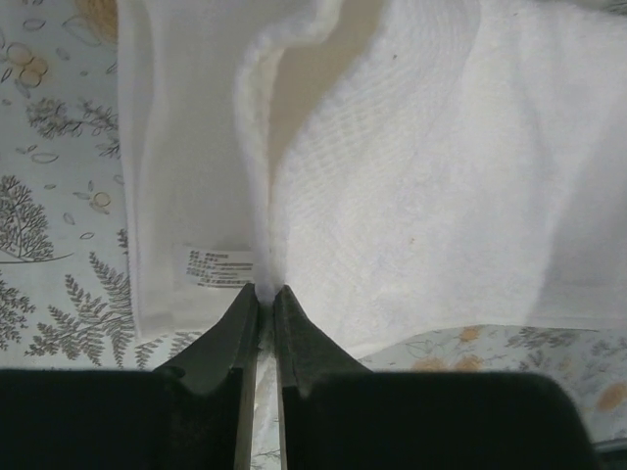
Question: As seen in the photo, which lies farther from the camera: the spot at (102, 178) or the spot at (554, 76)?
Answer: The spot at (554, 76)

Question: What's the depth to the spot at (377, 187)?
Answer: 24.3 cm

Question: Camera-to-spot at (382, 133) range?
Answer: 23.1 cm

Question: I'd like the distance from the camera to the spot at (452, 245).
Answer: 28.8 cm

